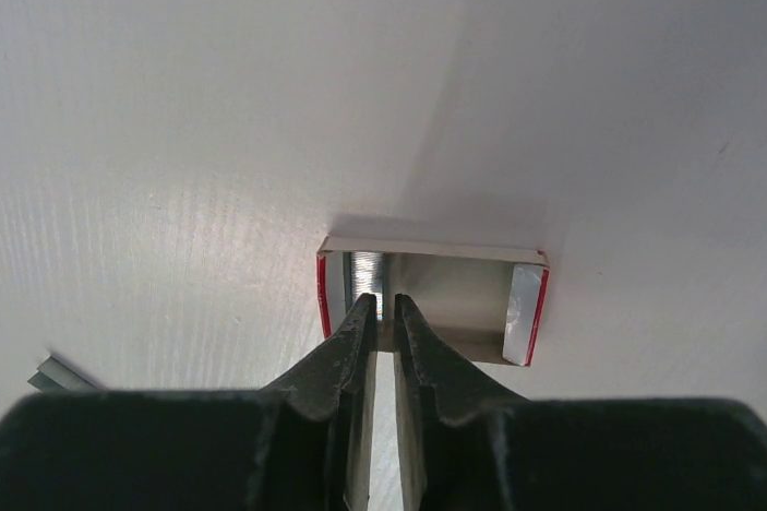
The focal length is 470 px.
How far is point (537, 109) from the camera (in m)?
0.121
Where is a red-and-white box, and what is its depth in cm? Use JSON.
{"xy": [472, 286], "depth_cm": 14.7}
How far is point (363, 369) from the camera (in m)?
0.089
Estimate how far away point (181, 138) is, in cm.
14.1
